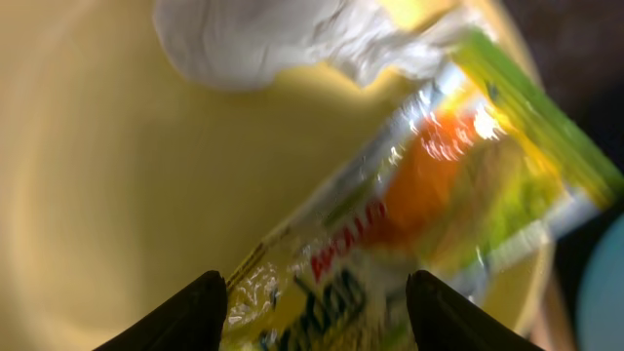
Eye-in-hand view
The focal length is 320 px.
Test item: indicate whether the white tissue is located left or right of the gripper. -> Left.
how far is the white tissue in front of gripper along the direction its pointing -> 3.6 cm.
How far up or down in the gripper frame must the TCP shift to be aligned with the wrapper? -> 0.4 cm up.
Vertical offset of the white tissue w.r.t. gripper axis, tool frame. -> 6.4 cm up.
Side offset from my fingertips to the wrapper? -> 0.5 cm to the right.
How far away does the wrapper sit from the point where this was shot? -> 9.5 cm.
